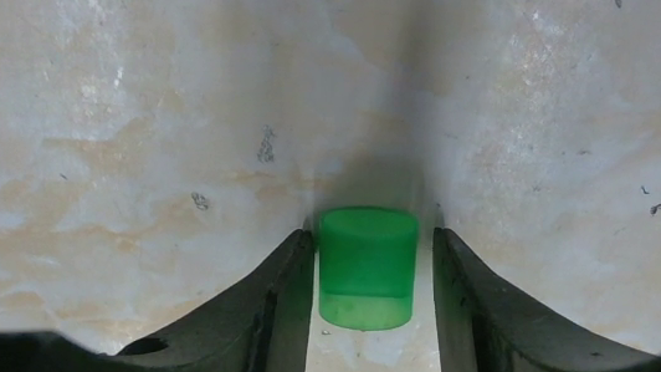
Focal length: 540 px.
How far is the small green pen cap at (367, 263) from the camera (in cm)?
14.5
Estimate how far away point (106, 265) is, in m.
0.156
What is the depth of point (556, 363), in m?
0.062
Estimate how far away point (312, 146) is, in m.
0.140
